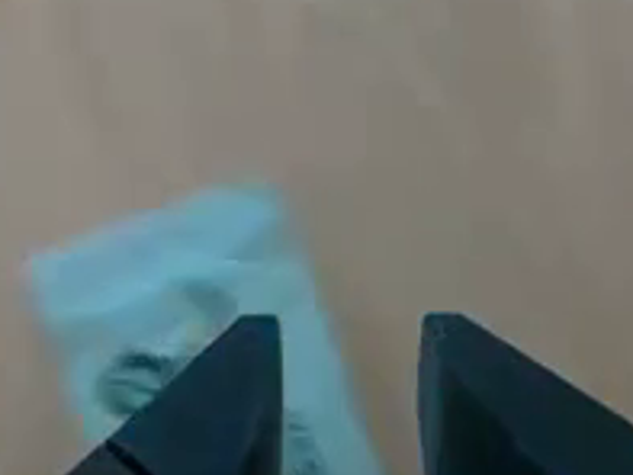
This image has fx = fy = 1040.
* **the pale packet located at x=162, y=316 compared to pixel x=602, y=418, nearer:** Pixel x=602, y=418
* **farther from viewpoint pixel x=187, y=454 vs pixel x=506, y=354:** Pixel x=506, y=354
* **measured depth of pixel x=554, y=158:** 142 millimeters
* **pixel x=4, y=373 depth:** 131 millimeters
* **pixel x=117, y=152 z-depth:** 136 millimeters
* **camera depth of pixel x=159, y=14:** 140 millimeters
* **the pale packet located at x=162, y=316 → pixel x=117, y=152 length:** 23 millimeters
